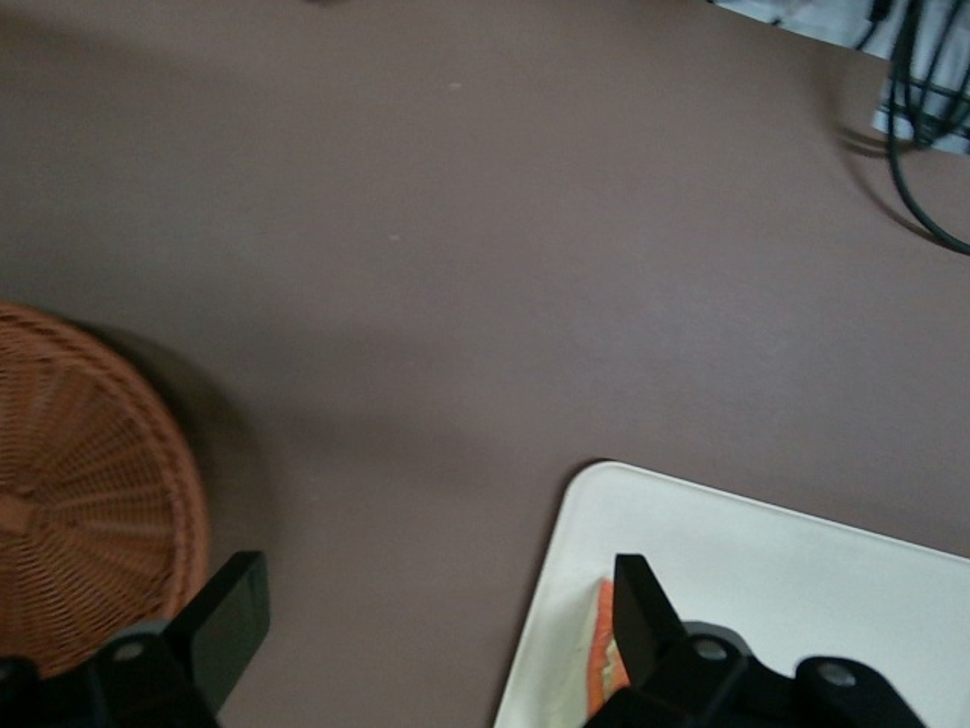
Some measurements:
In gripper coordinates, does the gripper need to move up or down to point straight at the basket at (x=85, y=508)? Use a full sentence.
In the gripper's frame, the vertical direction toward the basket at (x=85, y=508) is down.

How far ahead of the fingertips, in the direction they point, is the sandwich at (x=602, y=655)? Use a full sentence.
For the fingertips to be even with the sandwich at (x=602, y=655), the arm must advance 19.6 centimeters.

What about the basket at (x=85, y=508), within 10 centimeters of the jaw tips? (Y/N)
N

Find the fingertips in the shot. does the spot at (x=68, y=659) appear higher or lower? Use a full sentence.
The spot at (x=68, y=659) is lower in the shot.

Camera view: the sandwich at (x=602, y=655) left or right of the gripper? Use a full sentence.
The sandwich at (x=602, y=655) lies to the gripper's right.

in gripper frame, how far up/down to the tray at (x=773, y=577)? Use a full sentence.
The gripper's vertical error to the tray at (x=773, y=577), expressed in its own frame, is 14.8 centimeters down.

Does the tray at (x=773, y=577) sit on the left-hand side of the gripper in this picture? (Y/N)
N

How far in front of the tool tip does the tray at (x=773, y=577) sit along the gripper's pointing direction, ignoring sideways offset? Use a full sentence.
The approach-axis offset between the TCP and the tray at (x=773, y=577) is 25.7 centimeters.

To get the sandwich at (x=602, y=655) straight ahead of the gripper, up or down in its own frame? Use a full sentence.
In the gripper's own frame, the vertical direction toward the sandwich at (x=602, y=655) is down.

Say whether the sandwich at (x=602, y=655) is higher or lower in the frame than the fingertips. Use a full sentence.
The sandwich at (x=602, y=655) is lower in the frame.

